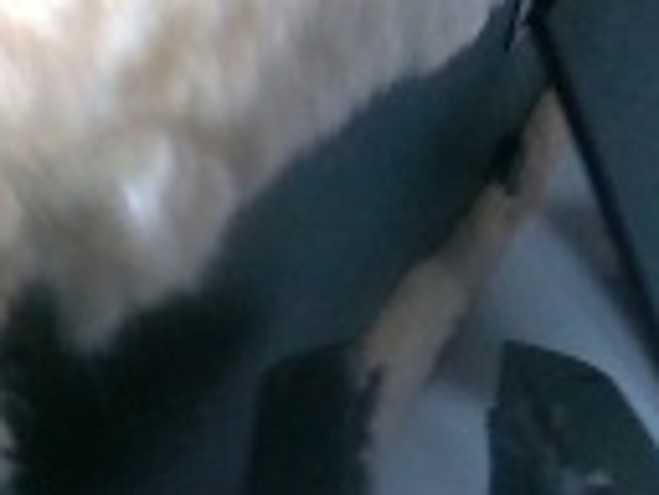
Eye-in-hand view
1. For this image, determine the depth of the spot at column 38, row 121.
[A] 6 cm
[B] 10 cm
A
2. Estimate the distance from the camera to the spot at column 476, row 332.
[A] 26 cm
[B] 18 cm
B
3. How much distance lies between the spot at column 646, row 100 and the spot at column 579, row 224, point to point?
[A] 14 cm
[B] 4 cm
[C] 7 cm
B
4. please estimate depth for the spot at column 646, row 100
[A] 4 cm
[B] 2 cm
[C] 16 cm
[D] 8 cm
C
